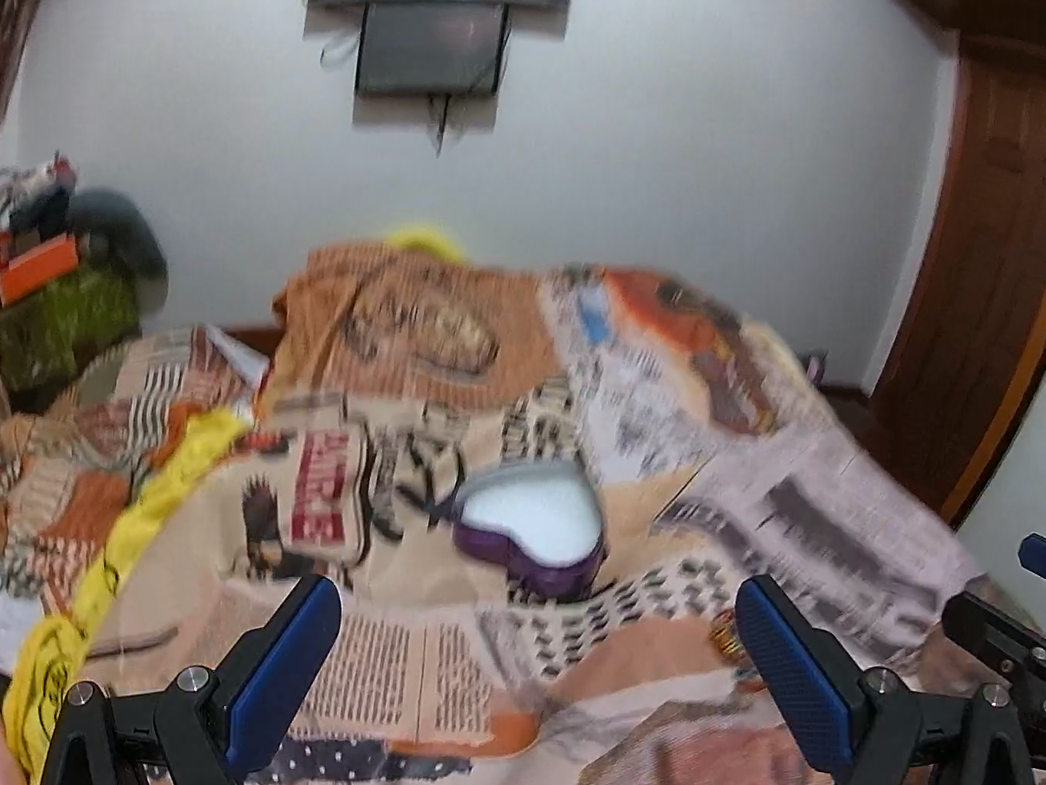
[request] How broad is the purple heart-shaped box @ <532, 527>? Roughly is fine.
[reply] About 9 centimetres
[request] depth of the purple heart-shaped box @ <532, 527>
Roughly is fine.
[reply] About 29 centimetres
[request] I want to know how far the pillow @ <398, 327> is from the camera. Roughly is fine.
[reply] About 56 centimetres
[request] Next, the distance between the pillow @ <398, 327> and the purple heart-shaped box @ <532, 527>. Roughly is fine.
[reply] About 37 centimetres
